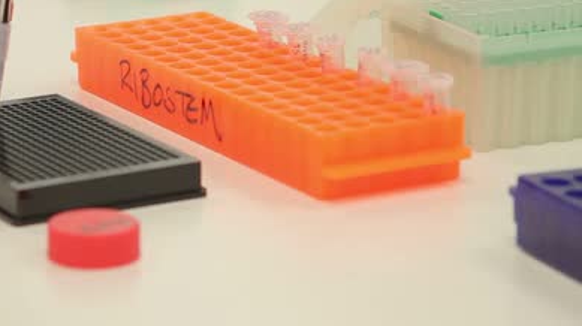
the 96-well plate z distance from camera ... 963 mm.
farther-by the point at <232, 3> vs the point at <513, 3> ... 230 mm.
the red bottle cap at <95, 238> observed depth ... 887 mm.
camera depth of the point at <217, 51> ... 1070 mm.
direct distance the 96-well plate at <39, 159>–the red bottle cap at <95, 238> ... 84 mm.
